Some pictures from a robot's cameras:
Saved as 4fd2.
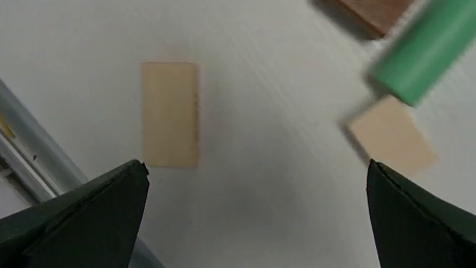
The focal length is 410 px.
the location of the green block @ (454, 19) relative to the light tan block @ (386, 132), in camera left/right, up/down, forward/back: 30 mm right, 57 mm up and 17 mm back
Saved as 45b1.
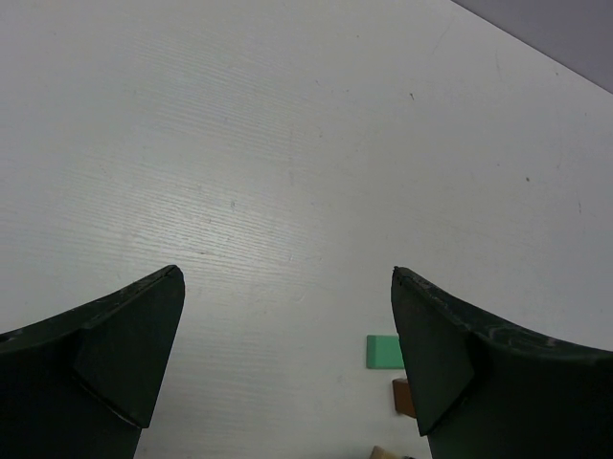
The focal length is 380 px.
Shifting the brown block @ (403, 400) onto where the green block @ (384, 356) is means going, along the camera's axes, 19 mm left, 44 mm up and 1 mm back.
